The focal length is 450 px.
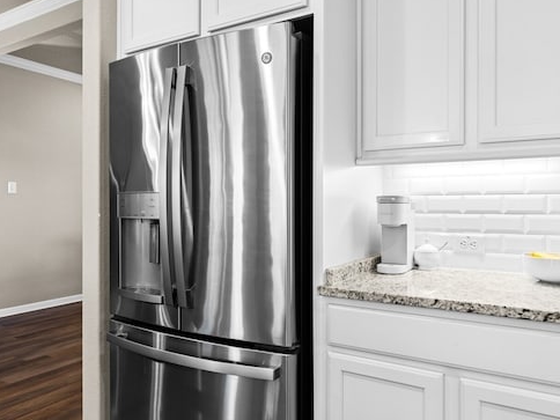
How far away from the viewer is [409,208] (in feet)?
6.10

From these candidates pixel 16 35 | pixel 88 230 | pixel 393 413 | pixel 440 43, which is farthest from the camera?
pixel 16 35

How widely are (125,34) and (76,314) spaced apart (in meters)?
3.98

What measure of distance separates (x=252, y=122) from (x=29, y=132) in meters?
4.66

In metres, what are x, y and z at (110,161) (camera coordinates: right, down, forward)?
(-0.73, -0.21, 1.98)

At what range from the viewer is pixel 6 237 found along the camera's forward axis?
5.04m

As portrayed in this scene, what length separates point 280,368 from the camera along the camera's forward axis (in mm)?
1522

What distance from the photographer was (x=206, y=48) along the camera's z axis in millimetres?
1670

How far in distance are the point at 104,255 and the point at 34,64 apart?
417cm

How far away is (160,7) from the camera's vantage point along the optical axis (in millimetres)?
1965

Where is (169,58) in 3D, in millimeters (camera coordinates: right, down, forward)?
(-428, -588, 1767)

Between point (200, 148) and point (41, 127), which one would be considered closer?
point (200, 148)

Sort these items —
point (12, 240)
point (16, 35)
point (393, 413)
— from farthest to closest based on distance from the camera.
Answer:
1. point (12, 240)
2. point (16, 35)
3. point (393, 413)

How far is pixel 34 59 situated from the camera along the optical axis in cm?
520

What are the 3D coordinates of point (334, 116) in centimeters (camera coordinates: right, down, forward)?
(20, -35, 166)

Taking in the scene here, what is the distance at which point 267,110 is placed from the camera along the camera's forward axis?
155 centimetres

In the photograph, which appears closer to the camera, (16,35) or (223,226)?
(223,226)

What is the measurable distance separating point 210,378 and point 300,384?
33cm

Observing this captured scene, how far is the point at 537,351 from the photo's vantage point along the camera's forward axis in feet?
4.02

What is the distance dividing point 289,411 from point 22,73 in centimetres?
522

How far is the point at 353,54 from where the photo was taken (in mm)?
1823

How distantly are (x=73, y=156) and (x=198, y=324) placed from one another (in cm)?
482
